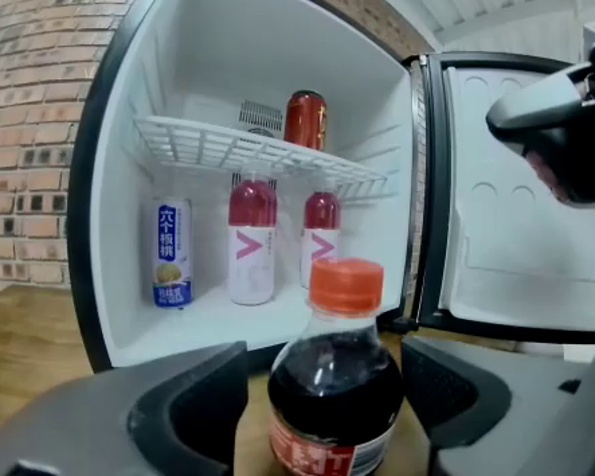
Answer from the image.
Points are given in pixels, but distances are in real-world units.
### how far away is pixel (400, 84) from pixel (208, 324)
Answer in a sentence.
distance from pixel (208, 324) to pixel (400, 84) is roughly 473 millimetres

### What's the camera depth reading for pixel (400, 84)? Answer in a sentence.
Relative to the camera, pixel (400, 84) sits at a depth of 285 millimetres.

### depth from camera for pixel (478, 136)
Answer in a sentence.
Pixel (478, 136) has a depth from the camera of 215 millimetres.

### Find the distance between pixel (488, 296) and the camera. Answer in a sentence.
In this image, the depth of pixel (488, 296) is roughly 207 millimetres.

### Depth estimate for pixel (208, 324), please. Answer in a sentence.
The range from the camera to pixel (208, 324) is 208 millimetres.

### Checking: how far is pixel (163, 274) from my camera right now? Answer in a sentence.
Pixel (163, 274) has a depth from the camera of 221 millimetres.

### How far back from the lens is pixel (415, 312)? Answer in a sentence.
Pixel (415, 312) sits 284 millimetres from the camera.

